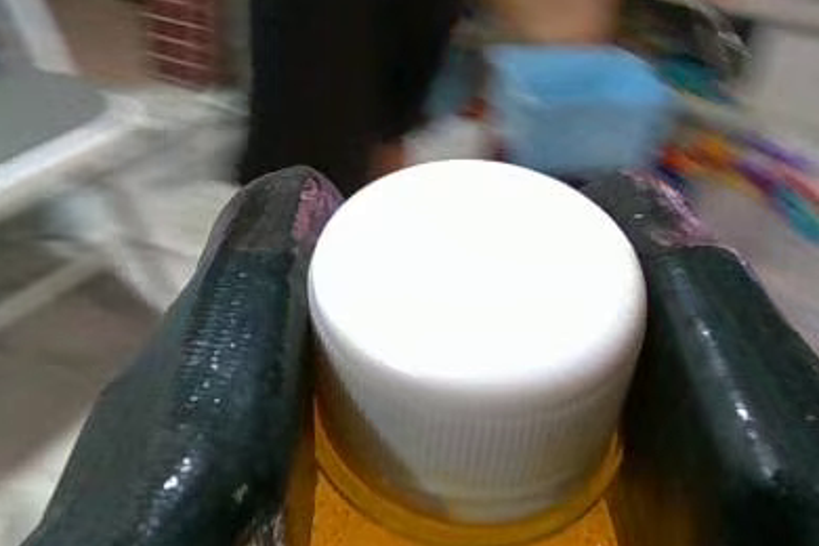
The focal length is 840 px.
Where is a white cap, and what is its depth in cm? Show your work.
Location: (477, 295)
Edge pixels: (476, 162), (476, 523)
Size in the image = 523 − 162 = 361 px
Real size ≈ 3.2 cm
Distance = focal length × real size ÷ size in the image = 840 × 3.2 ÷ 361 = 7.4 cm
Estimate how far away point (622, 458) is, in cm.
7.5
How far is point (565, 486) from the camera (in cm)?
7.1
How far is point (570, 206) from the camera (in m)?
0.08
